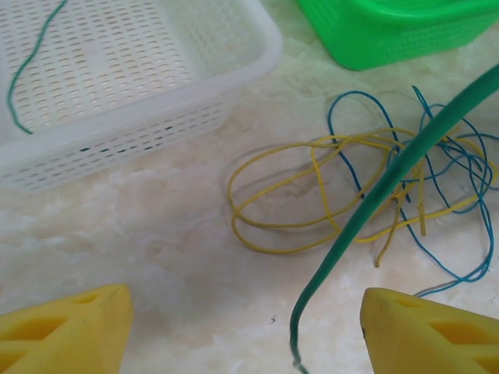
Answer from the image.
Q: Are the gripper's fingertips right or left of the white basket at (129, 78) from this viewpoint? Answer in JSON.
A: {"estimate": "right"}
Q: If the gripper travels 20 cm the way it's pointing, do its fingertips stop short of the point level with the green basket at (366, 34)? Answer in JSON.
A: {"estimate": true}
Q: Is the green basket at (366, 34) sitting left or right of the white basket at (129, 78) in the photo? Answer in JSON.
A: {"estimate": "right"}
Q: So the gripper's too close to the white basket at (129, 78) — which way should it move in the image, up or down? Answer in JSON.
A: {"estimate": "down"}
